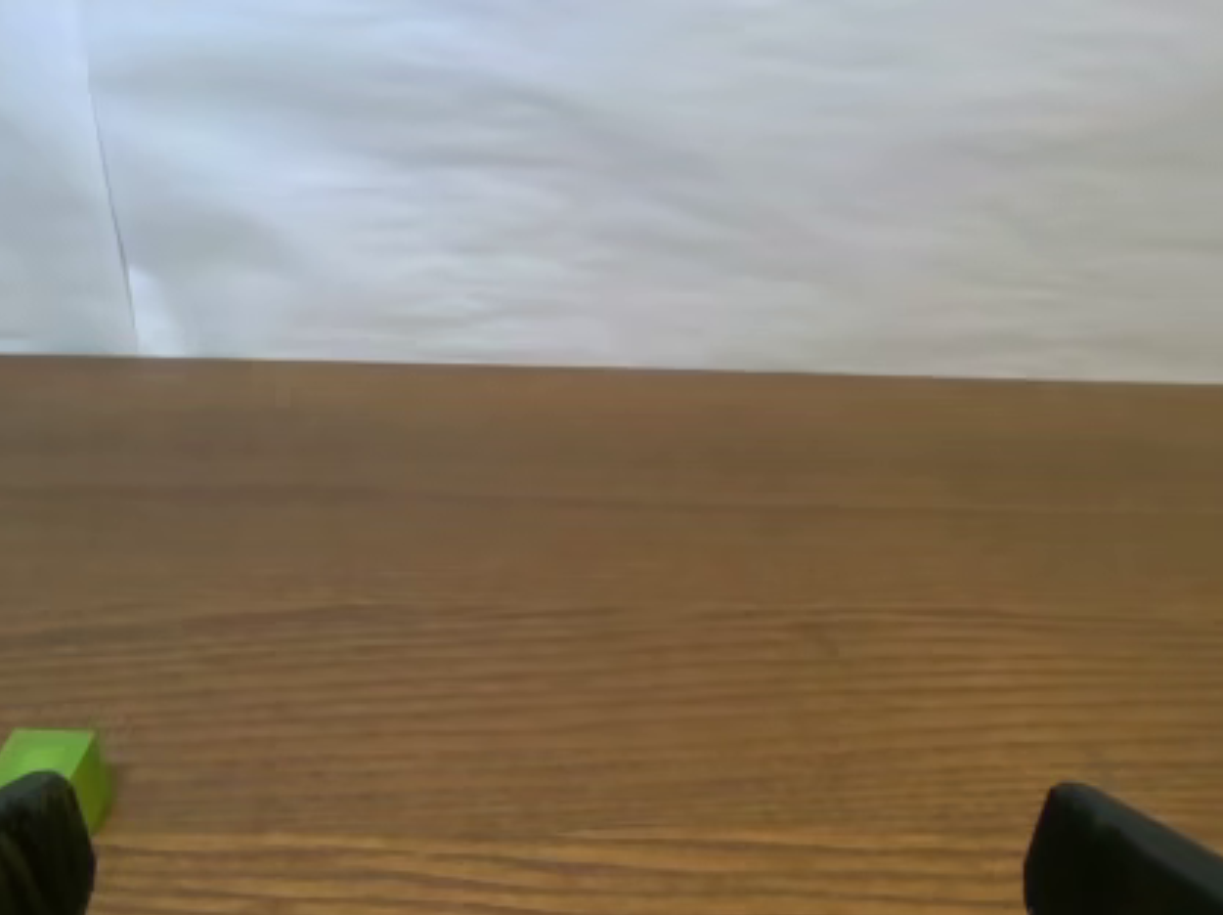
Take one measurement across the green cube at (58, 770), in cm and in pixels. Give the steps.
Real size ≈ 3.4 cm
Endpoints: (1, 751), (110, 788)
Size in the image = sqrt((110 - 1)^2 + (788 - 751)^2) = 115 px
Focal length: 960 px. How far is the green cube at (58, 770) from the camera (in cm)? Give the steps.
Depth = focal length * real size / size in the image = 960 * 3.4 / 115 = 28.4 cm
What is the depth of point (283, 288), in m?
0.611
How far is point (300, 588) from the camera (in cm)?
42.5
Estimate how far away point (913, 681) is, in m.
0.388
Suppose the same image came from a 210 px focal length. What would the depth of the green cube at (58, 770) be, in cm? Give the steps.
Depth = focal length * real size / size in the image = 210 * 3.4 / 115 = 6.2 cm
